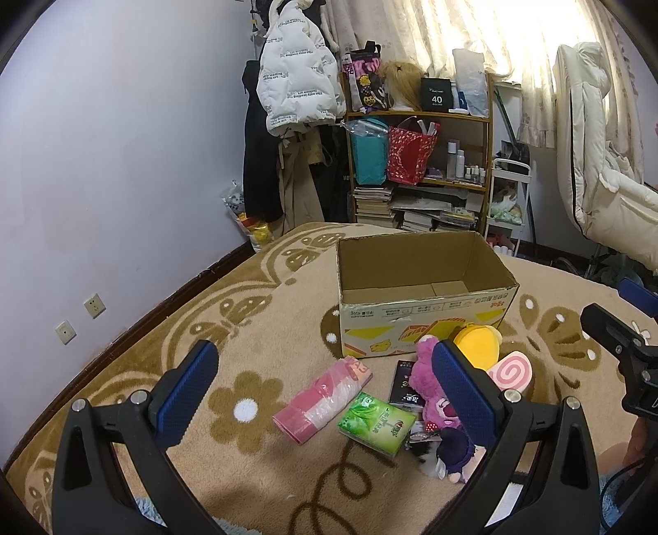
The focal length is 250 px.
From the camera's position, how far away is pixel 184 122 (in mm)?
945

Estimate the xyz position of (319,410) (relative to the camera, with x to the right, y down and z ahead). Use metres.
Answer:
(-0.007, 0.165, 0.262)

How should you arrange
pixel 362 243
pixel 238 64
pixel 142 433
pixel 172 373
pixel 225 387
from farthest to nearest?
pixel 238 64 → pixel 362 243 → pixel 225 387 → pixel 172 373 → pixel 142 433

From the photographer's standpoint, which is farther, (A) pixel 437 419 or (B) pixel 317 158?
(B) pixel 317 158

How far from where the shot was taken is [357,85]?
92.6cm

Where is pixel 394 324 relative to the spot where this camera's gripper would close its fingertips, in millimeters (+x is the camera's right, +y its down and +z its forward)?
(83, 32, 162)

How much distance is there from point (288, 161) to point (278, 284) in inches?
32.67

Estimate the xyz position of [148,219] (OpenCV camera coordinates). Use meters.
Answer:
(-0.812, -0.226, 0.946)

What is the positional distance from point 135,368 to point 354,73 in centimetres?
127.8

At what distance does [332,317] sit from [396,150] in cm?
89.0

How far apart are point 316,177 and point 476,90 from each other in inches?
36.37

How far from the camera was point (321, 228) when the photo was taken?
2.432ft

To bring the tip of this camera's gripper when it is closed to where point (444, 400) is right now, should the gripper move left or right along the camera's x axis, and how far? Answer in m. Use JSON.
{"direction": "right", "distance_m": 0.125}

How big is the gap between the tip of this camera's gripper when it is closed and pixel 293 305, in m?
0.32

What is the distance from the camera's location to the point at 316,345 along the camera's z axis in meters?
0.37

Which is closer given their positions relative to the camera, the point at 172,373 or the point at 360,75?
the point at 172,373

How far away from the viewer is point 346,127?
1030mm

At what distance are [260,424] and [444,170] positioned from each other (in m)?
1.29

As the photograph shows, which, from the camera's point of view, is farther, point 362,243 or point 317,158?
point 317,158

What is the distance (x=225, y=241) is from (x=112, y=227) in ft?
2.17

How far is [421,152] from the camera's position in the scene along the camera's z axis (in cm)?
95.5

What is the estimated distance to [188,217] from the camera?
1.12m

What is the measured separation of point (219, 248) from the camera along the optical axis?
1333 mm

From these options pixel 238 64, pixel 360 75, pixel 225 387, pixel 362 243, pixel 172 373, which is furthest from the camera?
pixel 238 64

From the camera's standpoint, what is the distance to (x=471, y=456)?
6.23 inches

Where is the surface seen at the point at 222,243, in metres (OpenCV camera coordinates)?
(-0.578, -0.142, 1.346)

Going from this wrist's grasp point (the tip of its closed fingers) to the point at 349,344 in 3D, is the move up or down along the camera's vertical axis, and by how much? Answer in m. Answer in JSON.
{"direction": "down", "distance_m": 0.063}
